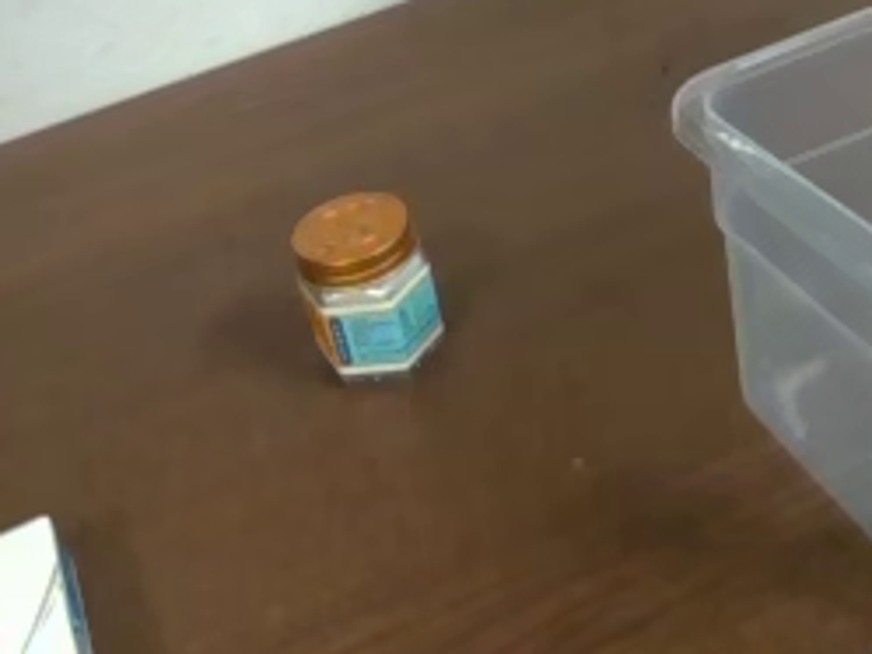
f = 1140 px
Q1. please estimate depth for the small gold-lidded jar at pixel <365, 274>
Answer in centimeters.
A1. It's roughly 36.1 cm from the lens.

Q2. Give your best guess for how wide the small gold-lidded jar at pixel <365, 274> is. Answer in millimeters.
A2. I'd estimate 41 mm.

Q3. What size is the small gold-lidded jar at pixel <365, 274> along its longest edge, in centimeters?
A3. 6.1 cm or so.

